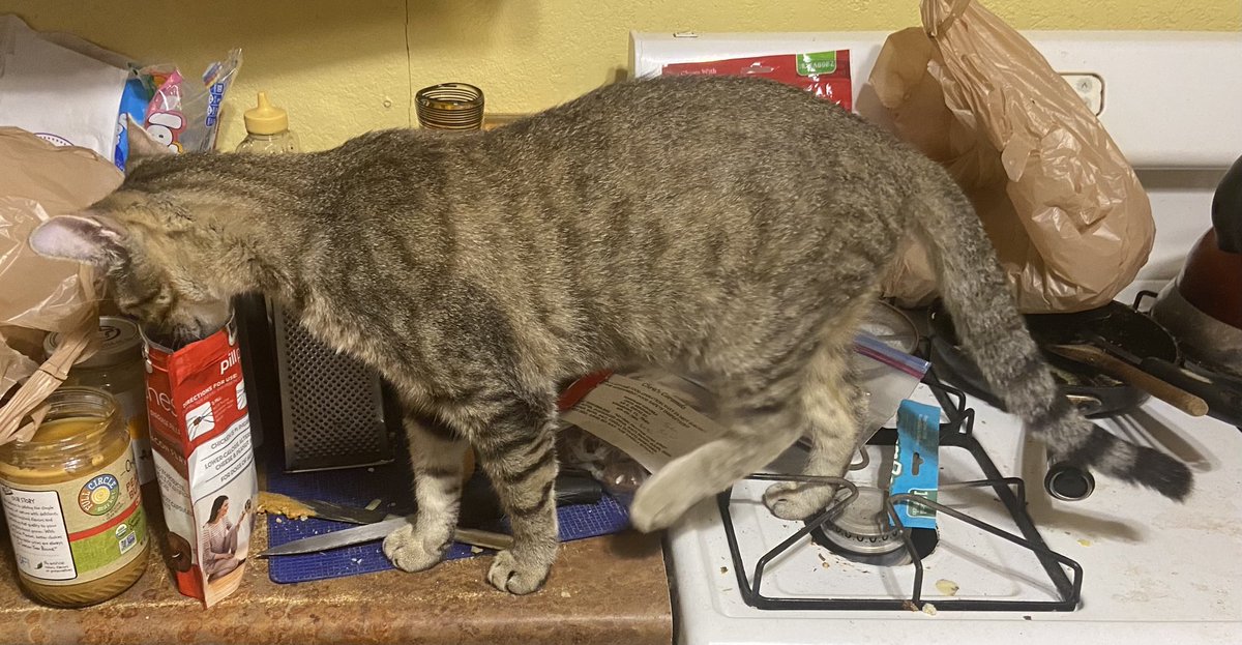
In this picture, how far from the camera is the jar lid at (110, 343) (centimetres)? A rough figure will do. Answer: 74 cm
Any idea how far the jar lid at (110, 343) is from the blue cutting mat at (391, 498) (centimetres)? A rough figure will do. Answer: 20 cm
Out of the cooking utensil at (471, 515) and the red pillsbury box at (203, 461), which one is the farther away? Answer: The cooking utensil
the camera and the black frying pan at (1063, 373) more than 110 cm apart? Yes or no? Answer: No
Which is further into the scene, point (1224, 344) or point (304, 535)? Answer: Point (1224, 344)
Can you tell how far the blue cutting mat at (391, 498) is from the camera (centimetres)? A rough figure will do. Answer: 80 cm
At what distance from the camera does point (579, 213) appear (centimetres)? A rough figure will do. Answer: 72 cm
